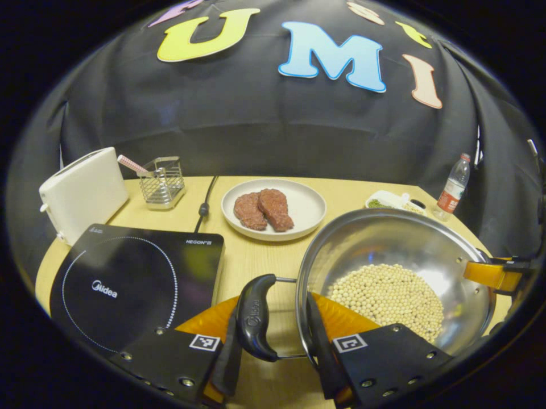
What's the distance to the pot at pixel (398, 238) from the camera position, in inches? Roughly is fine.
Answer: Estimated at 8 in.
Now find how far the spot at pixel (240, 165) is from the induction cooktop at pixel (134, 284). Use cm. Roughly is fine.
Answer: About 50 cm.
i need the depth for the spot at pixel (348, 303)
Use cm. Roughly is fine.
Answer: It's about 16 cm away.
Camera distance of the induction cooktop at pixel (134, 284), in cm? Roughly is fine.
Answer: I'd estimate 14 cm.
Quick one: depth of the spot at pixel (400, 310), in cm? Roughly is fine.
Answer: It's about 14 cm away.
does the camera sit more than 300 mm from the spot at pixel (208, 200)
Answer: yes
